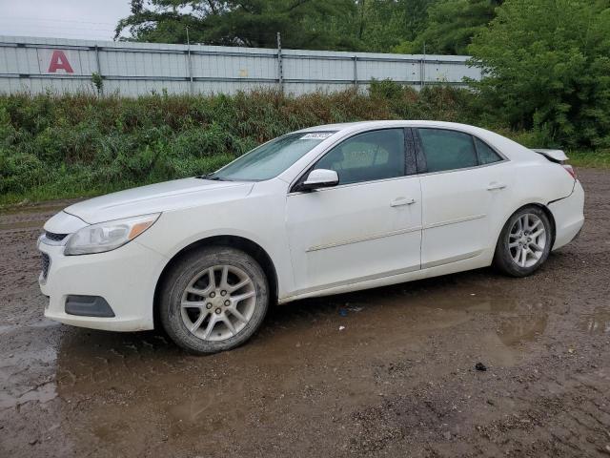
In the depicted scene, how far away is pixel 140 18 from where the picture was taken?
3105cm

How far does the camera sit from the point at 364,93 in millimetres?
19094

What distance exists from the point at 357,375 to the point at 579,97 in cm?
1577

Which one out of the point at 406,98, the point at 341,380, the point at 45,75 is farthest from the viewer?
the point at 406,98

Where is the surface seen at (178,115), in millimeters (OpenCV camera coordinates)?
(-3584, -3205, 14531)

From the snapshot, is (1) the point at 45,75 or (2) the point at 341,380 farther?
(1) the point at 45,75

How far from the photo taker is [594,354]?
11.1ft

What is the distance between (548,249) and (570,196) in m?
0.59

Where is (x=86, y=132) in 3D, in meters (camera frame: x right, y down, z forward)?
(-5.45, -2.41, 12.77)

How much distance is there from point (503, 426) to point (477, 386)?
399mm

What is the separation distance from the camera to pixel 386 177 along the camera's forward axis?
13.8ft

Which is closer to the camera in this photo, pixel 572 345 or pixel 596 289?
pixel 572 345

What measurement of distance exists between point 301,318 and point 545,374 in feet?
6.12

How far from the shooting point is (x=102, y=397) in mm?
3088

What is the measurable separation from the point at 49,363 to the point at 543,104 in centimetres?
1664

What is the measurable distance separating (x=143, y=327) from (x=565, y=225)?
13.4 ft

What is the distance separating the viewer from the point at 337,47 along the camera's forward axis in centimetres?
3441

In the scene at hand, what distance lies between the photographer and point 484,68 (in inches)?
703

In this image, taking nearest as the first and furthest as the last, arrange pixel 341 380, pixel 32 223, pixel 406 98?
pixel 341 380 → pixel 32 223 → pixel 406 98

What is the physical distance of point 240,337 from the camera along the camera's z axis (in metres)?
3.66

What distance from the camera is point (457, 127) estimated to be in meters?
4.74

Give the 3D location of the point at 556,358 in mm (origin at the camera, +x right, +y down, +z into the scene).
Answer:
(1645, 846, 3354)

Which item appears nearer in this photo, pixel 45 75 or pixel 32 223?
pixel 32 223
